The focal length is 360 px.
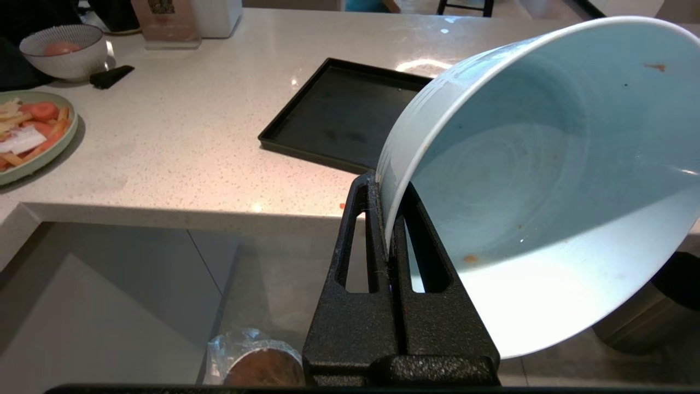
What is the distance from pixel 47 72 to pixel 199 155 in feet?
0.999

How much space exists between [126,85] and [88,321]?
380mm

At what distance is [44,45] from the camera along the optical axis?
1.810 ft

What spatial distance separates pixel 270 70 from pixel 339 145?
0.235m

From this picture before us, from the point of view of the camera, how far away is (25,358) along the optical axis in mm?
445

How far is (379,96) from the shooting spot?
22.01 inches

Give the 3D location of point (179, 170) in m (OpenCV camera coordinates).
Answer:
(-0.214, -0.042, 0.444)

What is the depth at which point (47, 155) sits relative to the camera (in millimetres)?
428

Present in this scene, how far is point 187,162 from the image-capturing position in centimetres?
45.4

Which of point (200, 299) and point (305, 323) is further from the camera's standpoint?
point (305, 323)

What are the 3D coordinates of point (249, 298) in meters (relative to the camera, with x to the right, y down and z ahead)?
(-0.332, 0.318, 1.182)

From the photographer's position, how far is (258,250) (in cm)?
130.1

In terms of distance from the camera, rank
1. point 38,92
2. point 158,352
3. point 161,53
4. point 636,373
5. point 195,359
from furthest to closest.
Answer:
point 636,373 > point 195,359 > point 158,352 > point 161,53 > point 38,92

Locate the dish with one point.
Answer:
[547,181]

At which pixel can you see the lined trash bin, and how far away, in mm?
(258, 363), 818 mm

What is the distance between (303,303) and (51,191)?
2.822 ft

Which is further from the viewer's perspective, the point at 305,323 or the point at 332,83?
the point at 305,323

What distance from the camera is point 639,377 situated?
3.453 ft

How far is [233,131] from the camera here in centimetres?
49.6
